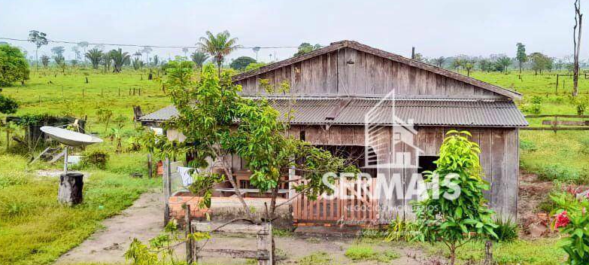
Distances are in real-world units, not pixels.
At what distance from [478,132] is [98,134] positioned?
21.4 meters

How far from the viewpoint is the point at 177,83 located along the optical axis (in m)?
9.30

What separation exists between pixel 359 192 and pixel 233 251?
4942 millimetres

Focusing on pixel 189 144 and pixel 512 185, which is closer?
pixel 189 144

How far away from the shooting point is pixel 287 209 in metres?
13.4

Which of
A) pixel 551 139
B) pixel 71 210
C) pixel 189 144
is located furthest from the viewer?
pixel 551 139

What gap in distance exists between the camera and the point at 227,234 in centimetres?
1299

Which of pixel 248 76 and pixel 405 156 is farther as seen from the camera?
pixel 248 76

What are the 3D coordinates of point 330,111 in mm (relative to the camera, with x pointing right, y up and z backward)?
(987, 573, -14325)

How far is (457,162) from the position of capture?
713cm

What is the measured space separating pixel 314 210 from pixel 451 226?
6504mm

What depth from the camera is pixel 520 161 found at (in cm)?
2073

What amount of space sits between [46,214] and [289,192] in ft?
20.6

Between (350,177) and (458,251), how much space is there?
2.76 metres

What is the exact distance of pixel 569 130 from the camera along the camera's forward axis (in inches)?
1122

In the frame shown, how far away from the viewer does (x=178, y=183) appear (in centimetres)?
1844

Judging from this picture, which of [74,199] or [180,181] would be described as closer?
[74,199]

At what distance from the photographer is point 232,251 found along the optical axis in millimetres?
9197

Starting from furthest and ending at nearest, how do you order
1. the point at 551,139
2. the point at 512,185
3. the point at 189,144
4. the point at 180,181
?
the point at 551,139 > the point at 180,181 > the point at 512,185 > the point at 189,144

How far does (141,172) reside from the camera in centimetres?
2073

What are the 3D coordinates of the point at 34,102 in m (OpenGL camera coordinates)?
(-20.04, 2.37, -44.74)

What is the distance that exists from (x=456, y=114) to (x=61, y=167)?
15097 millimetres

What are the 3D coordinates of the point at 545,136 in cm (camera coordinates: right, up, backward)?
(1340, -22, -2713)
